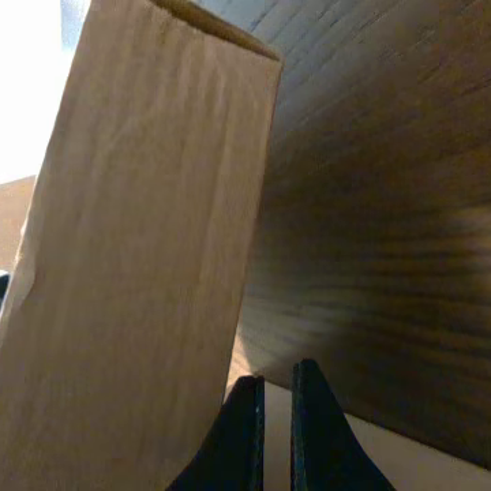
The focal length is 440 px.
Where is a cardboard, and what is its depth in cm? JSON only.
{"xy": [98, 401], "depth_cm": 9.0}
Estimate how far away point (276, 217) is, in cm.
17.2
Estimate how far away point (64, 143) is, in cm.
8.7
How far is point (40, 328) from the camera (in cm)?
8.5
